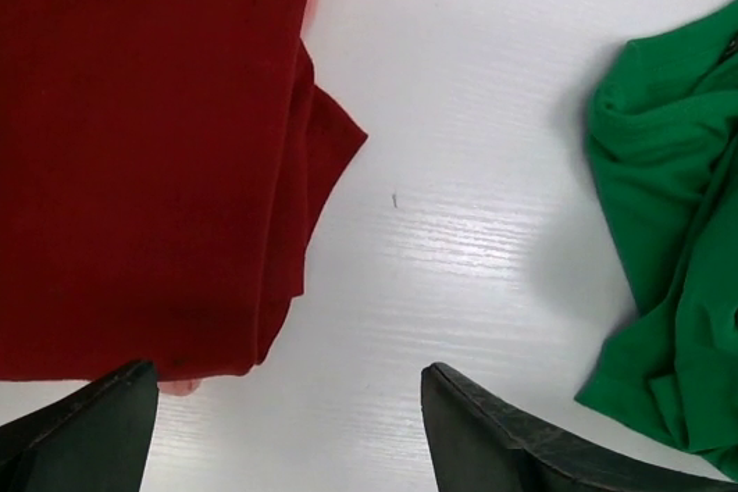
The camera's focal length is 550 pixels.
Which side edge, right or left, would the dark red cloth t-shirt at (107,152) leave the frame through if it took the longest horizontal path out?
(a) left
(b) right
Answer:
b
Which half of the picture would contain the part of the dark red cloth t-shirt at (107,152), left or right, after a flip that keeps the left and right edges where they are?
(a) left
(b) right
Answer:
a
